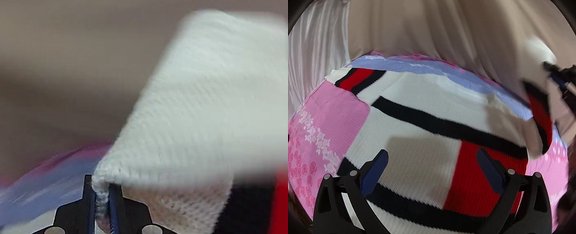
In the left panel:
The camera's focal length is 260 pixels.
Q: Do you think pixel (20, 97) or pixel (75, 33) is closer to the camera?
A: Pixel (75, 33)
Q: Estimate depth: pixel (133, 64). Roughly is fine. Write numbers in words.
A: Thirty-five centimetres
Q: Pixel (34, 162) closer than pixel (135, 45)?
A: No
